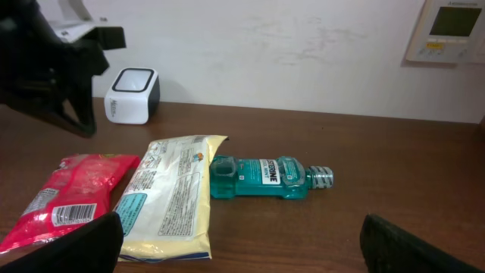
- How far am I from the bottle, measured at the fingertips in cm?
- Around 24.3 cm.
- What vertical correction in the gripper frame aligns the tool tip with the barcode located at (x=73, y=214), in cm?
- 11.7 cm down.
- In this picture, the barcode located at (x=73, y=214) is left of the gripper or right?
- Left.
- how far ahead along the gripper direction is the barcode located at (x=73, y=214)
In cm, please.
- Around 13.2 cm.
